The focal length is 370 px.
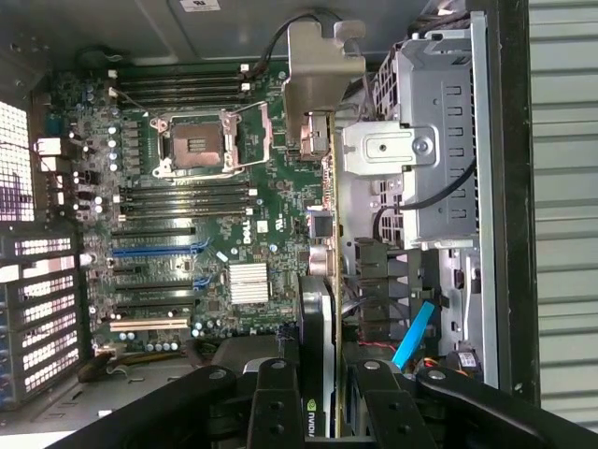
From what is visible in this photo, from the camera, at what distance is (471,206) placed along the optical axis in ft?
1.124

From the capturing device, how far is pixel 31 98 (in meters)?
0.380

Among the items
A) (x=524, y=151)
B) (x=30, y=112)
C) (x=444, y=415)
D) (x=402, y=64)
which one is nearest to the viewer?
(x=444, y=415)

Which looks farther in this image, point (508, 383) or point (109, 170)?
point (109, 170)

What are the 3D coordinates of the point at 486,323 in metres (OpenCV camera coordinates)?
(0.143, 0.072, 0.278)

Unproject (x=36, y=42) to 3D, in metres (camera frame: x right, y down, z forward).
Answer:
(-0.248, -0.177, 0.346)

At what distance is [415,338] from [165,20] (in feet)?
1.118

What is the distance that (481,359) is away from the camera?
29.6cm

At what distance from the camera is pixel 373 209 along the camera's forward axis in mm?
434

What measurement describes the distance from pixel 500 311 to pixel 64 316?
0.416 m

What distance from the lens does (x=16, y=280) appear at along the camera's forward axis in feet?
1.050

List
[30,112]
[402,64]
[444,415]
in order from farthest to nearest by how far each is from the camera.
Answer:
[30,112] → [402,64] → [444,415]

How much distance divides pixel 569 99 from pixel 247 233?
0.406 m

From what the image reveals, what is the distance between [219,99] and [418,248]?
0.268 m

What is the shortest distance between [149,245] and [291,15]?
0.280 metres

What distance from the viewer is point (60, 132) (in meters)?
0.406

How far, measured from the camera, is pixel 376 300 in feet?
1.145

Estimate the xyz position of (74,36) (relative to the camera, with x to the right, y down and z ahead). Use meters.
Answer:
(-0.214, -0.183, 0.347)

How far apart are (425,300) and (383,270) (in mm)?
47

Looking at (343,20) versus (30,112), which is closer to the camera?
(343,20)

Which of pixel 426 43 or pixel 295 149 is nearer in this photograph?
pixel 426 43

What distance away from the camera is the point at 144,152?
41.2cm

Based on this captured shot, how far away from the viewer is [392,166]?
34.0 centimetres
